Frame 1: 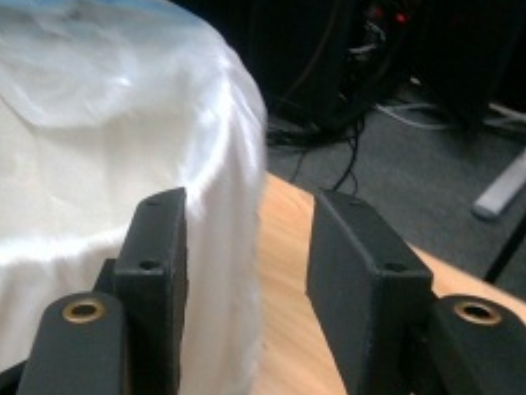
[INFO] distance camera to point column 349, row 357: 0.09 m
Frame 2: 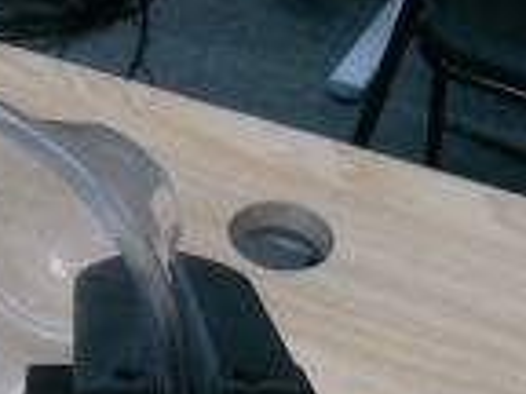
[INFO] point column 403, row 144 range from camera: 1.53 m
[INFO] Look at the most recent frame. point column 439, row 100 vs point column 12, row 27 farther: point column 12, row 27
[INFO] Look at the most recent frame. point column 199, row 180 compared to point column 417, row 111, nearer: point column 199, row 180
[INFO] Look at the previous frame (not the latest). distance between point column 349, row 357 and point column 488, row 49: 1.70 m
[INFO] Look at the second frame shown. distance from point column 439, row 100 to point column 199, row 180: 0.92 m
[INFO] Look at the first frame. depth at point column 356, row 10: 1.54 m
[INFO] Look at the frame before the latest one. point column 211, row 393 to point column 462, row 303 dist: 0.16 m
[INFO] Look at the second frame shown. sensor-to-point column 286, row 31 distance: 1.83 m
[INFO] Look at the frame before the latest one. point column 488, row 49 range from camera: 1.59 m
